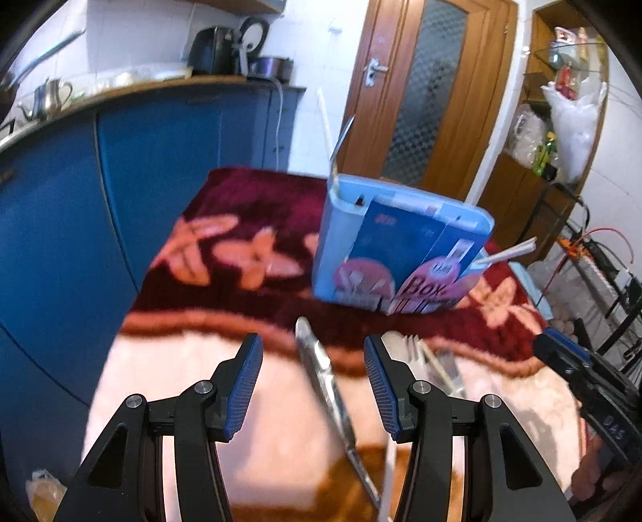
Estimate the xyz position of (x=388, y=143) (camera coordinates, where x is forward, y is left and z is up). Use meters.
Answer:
(1.255, -0.420, 0.759)

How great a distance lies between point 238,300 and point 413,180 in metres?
1.454

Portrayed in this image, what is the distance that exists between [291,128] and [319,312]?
142.1cm

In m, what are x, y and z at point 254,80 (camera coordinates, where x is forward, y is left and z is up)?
(0.739, 0.242, 0.769)

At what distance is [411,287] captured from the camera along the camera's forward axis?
0.217 meters

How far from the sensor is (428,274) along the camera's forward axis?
20.7 cm

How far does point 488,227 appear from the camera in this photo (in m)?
0.231

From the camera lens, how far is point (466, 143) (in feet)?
3.612

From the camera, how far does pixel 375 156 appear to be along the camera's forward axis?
4.355ft

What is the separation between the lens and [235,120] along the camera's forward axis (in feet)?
2.510

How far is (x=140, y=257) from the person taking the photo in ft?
1.893

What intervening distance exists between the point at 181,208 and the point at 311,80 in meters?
1.095

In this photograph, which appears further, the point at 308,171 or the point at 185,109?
the point at 308,171

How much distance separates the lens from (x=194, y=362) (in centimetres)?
17.1

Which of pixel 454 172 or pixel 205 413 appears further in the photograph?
pixel 454 172

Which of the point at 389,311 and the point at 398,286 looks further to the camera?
the point at 389,311

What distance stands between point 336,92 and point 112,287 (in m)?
1.427

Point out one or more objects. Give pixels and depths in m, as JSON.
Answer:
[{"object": "knife", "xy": [321, 370], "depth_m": 0.184}]
